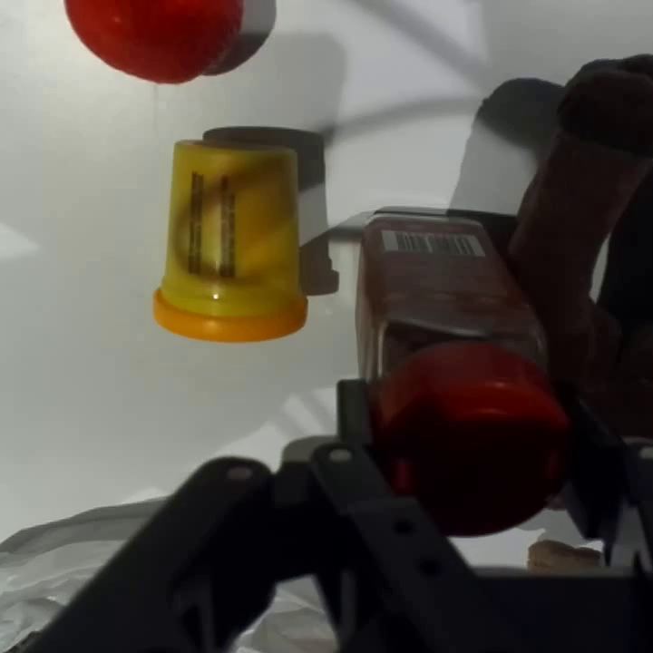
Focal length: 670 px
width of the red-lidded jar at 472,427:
1.7 inches.
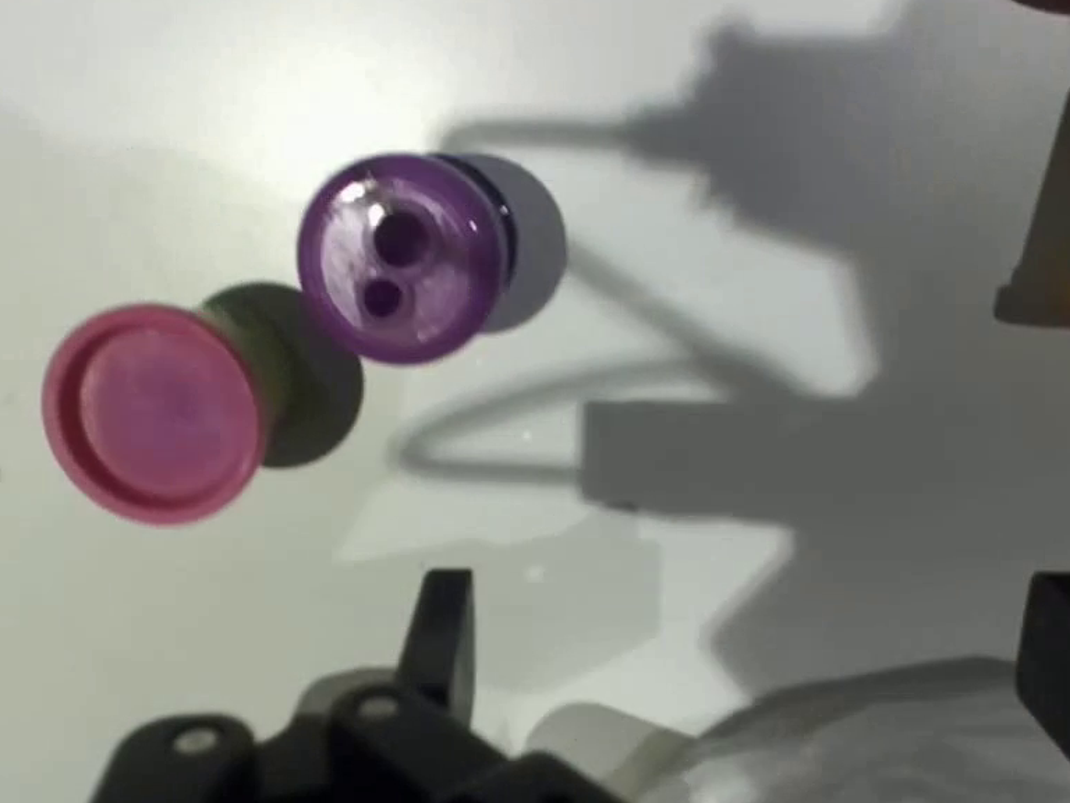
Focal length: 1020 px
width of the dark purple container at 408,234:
1.8 inches.
